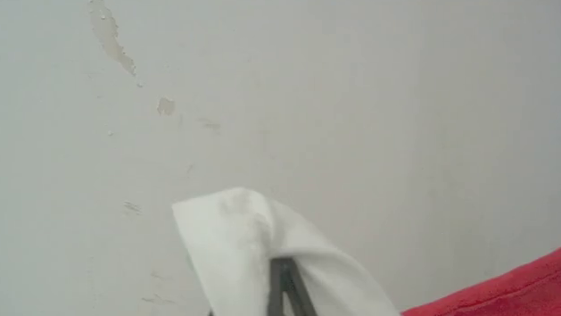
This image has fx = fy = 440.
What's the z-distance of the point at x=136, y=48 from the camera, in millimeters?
I'd estimate 465 mm.
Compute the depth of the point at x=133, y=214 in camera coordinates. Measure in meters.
Its depth is about 0.440 m.
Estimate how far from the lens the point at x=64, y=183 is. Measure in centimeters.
Somewhere near 42.9 cm.
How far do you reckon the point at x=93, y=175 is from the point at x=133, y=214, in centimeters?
I get 5.5 cm.
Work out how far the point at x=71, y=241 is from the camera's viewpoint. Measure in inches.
It's roughly 16.5 in from the lens.
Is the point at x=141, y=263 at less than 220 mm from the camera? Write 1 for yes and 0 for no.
0
